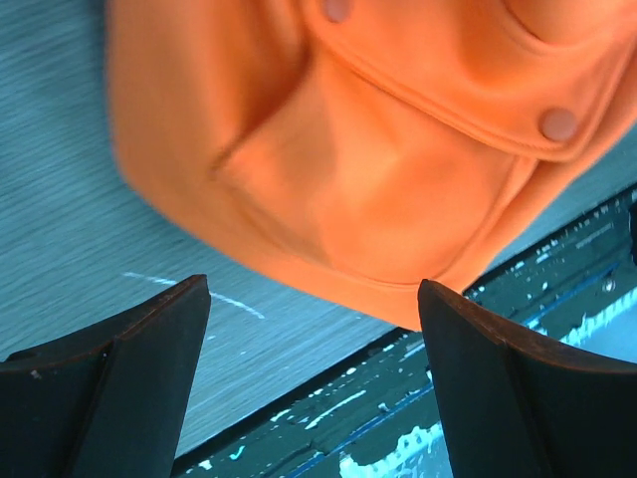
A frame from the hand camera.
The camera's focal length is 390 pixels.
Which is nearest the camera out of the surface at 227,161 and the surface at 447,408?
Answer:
surface at 447,408
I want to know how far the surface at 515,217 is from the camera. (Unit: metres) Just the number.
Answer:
0.226
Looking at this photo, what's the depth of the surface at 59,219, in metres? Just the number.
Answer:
0.170
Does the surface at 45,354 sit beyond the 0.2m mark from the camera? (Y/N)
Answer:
N
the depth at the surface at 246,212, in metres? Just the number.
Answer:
0.168
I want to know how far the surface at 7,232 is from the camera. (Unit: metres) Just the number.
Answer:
0.165
